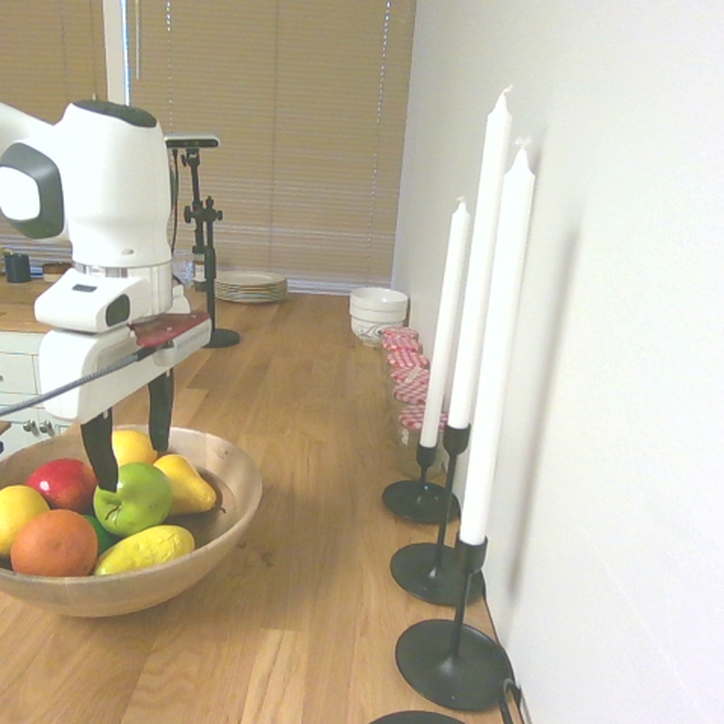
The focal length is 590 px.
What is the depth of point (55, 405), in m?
0.491
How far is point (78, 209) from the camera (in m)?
0.494
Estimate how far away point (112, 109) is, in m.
0.473
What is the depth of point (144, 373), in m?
0.575
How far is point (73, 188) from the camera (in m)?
0.490
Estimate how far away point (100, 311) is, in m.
0.476
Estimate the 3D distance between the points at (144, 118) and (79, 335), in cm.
18.5
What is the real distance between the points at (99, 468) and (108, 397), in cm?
8.3
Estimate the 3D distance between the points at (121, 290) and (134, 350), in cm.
7.4
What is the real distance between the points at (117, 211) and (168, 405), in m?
0.231
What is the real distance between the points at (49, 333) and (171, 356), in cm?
15.0
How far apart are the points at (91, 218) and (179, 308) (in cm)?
14.7
